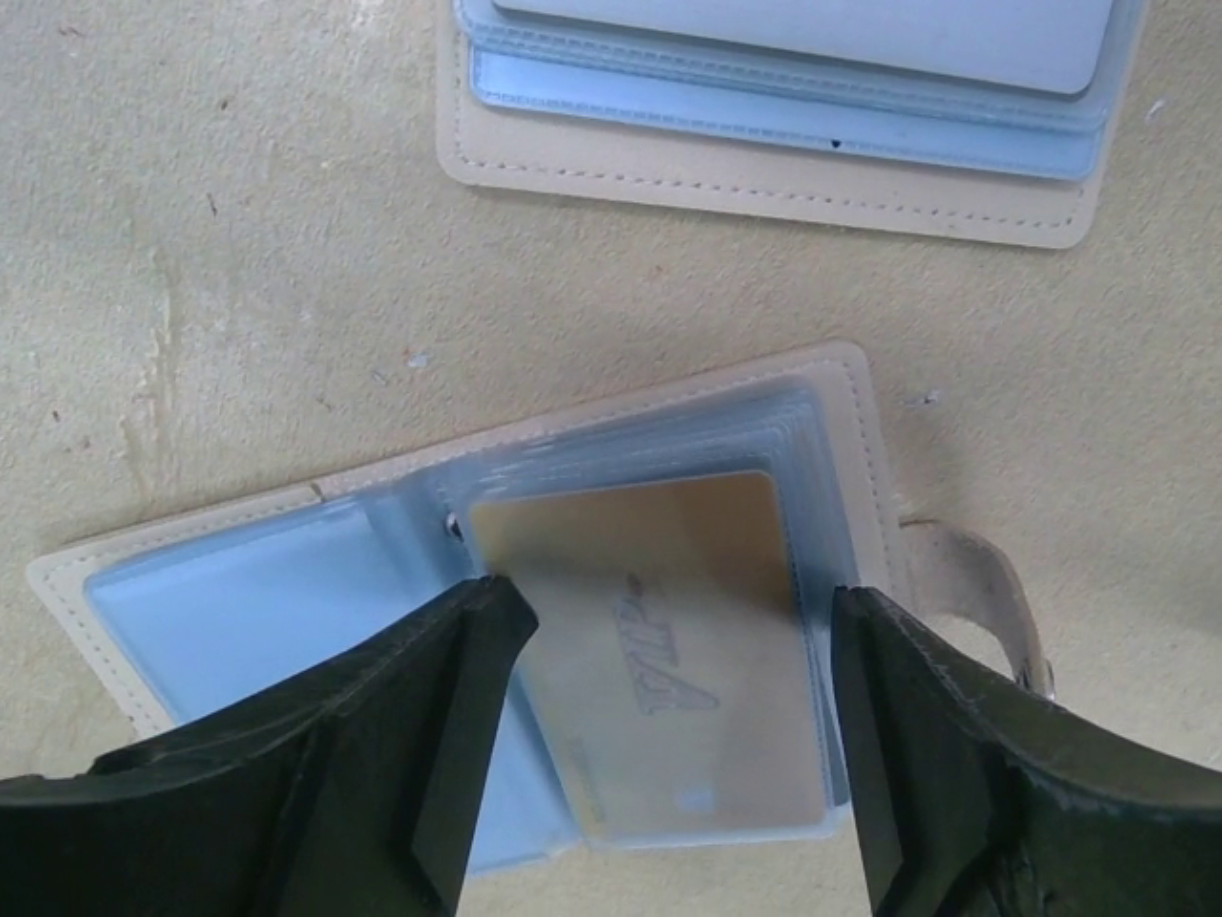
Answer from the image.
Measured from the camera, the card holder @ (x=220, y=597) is 15.2 centimetres away.
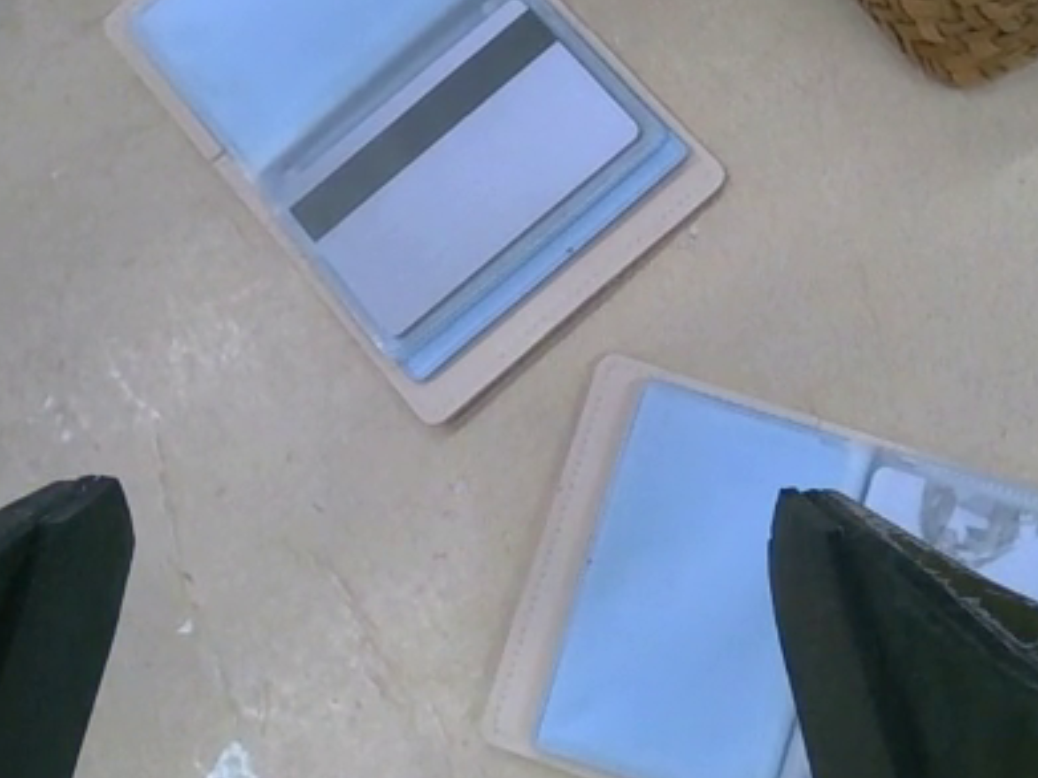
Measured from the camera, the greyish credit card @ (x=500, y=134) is 30.9 centimetres away.
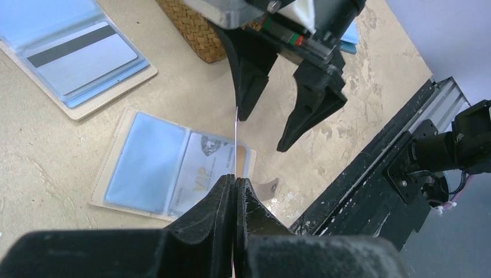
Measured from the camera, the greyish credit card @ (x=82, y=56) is 25.4 centimetres away.
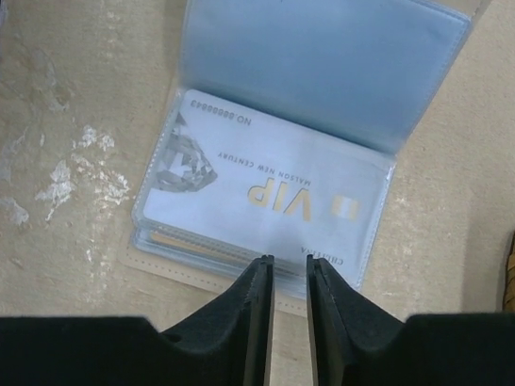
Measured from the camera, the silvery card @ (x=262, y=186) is 16.4 centimetres away.
